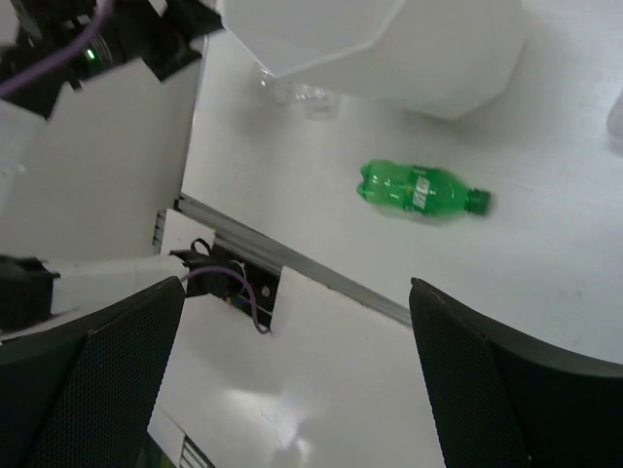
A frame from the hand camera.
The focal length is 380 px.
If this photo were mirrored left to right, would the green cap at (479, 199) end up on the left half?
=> Yes
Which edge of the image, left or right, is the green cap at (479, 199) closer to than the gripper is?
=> Right
